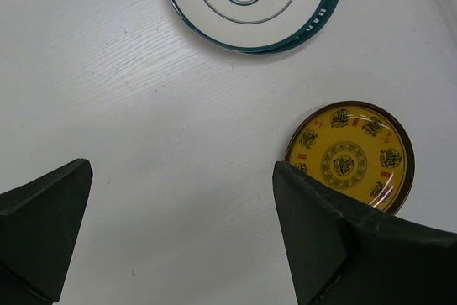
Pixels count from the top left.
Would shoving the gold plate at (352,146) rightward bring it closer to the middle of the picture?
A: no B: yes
A

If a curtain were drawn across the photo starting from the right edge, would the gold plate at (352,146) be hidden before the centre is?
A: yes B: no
A

